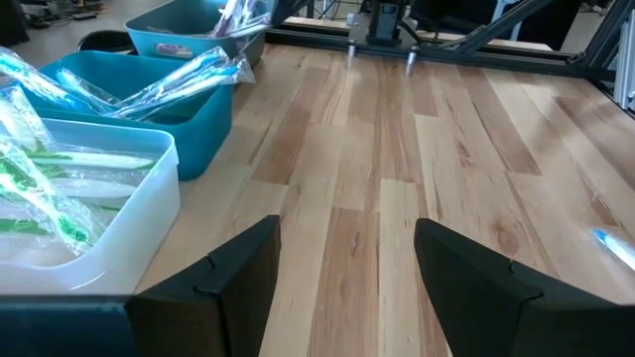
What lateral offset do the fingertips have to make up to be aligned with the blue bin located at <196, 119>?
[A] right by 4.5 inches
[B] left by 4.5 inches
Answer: B
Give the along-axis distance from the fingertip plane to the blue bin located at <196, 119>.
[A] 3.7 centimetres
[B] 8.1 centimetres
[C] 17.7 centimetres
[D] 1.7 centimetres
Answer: C
